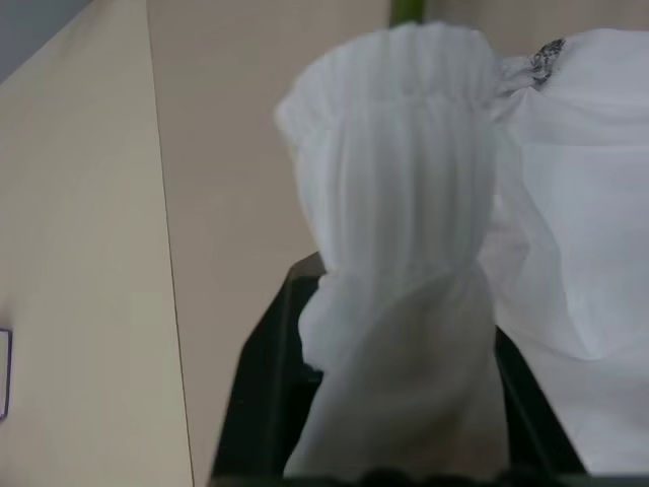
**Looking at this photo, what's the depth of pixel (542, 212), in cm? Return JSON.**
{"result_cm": 20.5}

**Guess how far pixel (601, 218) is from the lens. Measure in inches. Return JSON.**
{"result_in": 7.6}

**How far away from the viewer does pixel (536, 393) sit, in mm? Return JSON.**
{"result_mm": 67}

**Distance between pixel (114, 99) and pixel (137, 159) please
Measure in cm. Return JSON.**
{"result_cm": 11.5}

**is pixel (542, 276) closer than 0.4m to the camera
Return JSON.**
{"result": true}

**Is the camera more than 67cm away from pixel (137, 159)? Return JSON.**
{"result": false}

